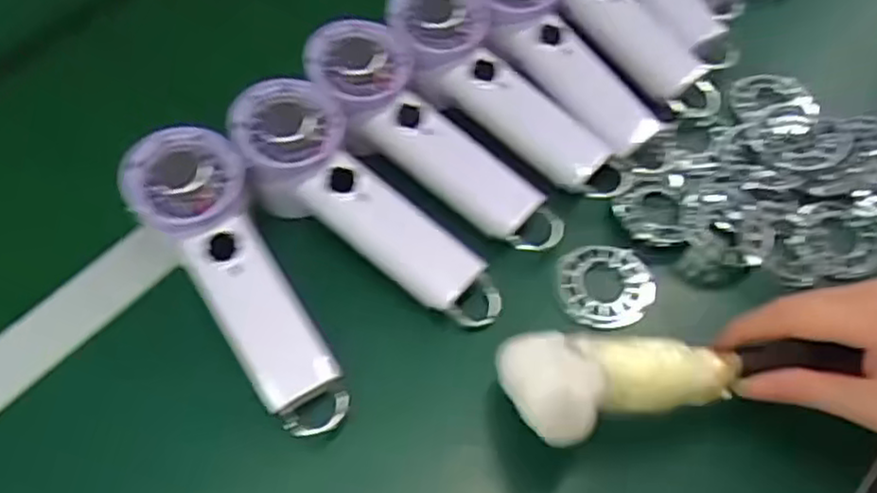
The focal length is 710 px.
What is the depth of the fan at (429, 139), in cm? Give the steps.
Edges: (327, 23), (535, 251)
Real span ≈ 19.9 cm
Span in the image = √((535 − 327)² + (251 − 23)²) = 309 px
Distance = focal length × real span ÷ span in the image = 710 × 19.9 ÷ 309 = 45.7 cm
